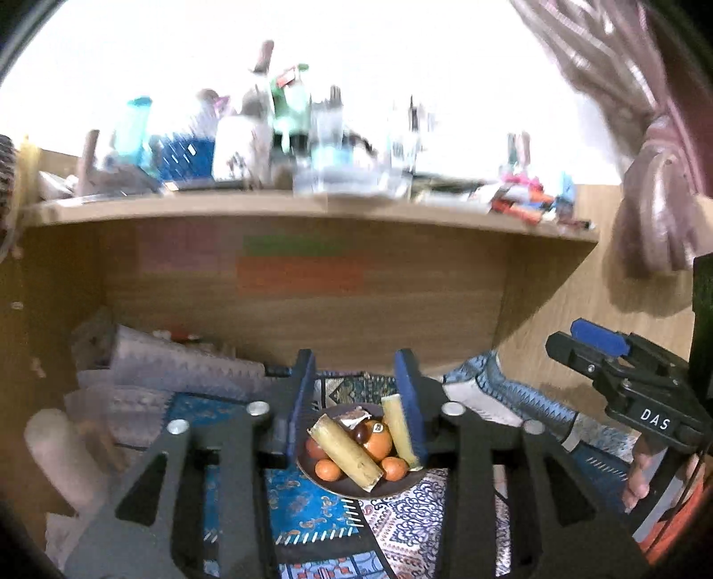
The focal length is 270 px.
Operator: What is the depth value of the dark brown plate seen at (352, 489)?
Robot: around 273 mm
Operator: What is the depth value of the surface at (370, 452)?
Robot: around 304 mm
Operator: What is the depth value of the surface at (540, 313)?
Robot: around 436 mm
